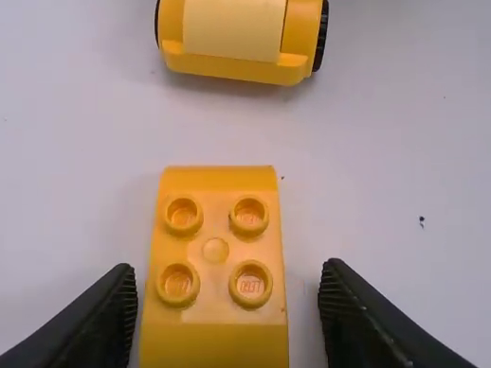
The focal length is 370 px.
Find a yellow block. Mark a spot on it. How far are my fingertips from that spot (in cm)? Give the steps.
Where the fingertips would meet: at (228, 281), depth ≈ 9.5 cm
Yellow block: at (215, 294), depth ≈ 8.3 cm
Forward = object depth - fingertip depth = 8.3 - 9.5 = -1.2 cm
Right of the fingertips ≈ -0.3 cm
Down from the fingertips ≈ -0.1 cm
Distance = sqrt(forward^2 + right^2 + down^2) = sqrt((-1.2)^2 + (-0.3)^2 + (-0.1)^2) = 1.2 cm
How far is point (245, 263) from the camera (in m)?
0.085
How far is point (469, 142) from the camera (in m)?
0.129
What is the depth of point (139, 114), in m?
0.139
